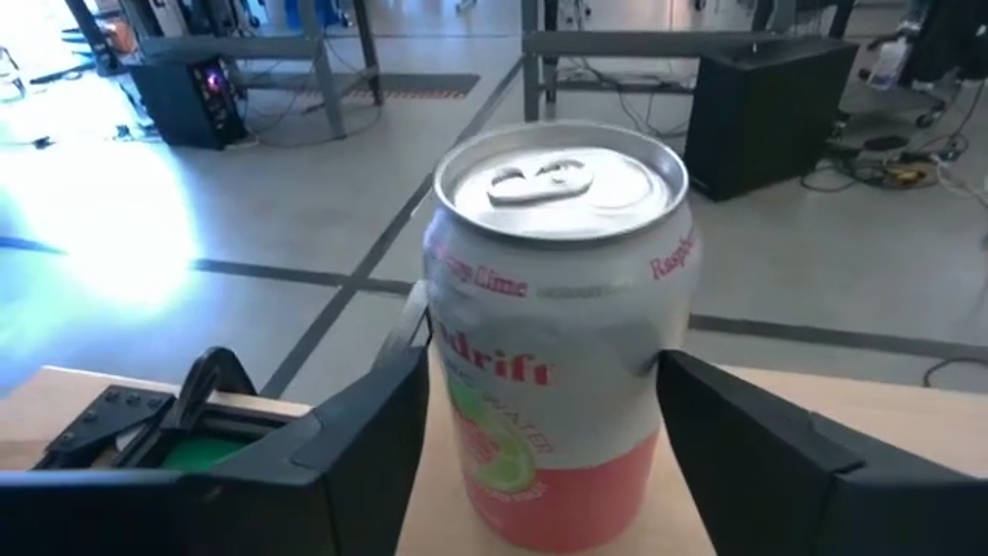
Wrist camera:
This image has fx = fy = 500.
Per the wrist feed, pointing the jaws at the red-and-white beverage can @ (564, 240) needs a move up.
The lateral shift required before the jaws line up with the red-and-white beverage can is 3 mm to the right.
